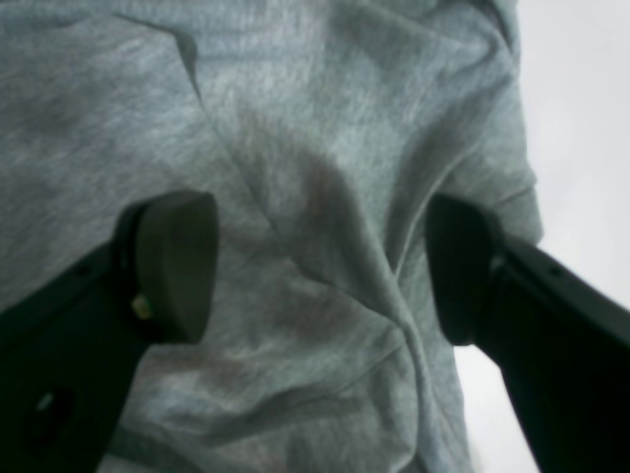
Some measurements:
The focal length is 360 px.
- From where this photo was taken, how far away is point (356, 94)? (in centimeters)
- about 15.8 centimeters
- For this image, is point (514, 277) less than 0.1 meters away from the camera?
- yes
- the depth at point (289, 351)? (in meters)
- about 0.153 meters
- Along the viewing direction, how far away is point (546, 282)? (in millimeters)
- about 64 millimeters
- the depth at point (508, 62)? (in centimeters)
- about 15.6 centimeters
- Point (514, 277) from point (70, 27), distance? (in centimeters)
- about 17.6 centimeters
